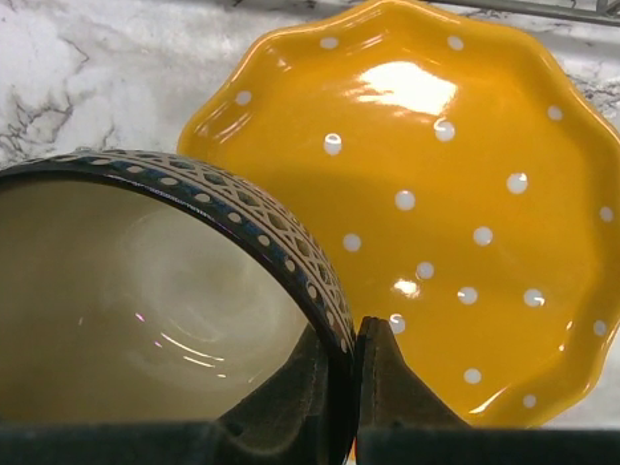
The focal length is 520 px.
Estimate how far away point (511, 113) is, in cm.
20.3
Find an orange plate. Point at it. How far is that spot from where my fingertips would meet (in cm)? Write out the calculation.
Where the fingertips would meet: at (356, 332), depth ≈ 14.9 cm
Orange plate: at (454, 174), depth ≈ 21.3 cm
Ahead = object depth - fingertip depth = 21.3 - 14.9 = 6.4 cm
Right of the fingertips ≈ 3.8 cm
Down from the fingertips ≈ -5.6 cm
Distance = √(ahead² + right² + down²) = √(6.4² + 3.8² + (-5.6)²) = 9.3 cm
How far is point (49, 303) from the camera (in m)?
0.15
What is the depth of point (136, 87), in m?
0.26
